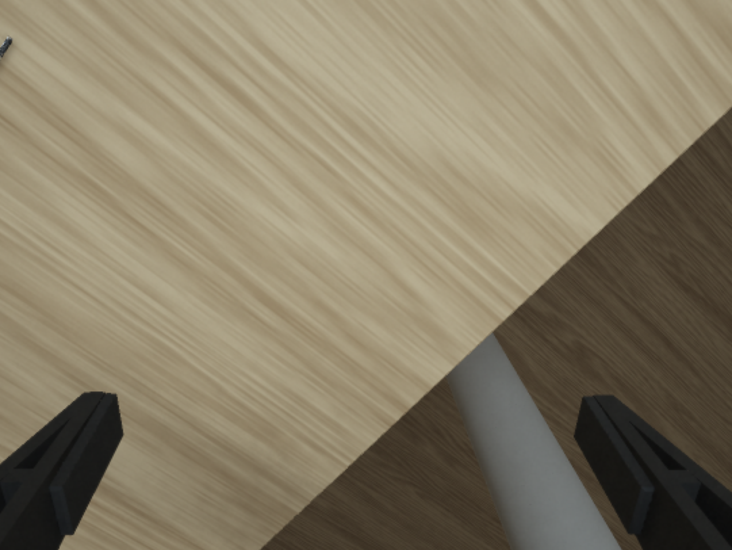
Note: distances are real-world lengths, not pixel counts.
Pixel 602,503 and pixel 315,207 sit about 148.6 centimetres from each other.
Pixel 449,492 appears at a camera distance of 148.6 centimetres.
Along the camera's viewing axis, pixel 50,281 is 35.0 centimetres out.
Out of pixel 602,503 and pixel 10,99, the one further from the camera is pixel 602,503.
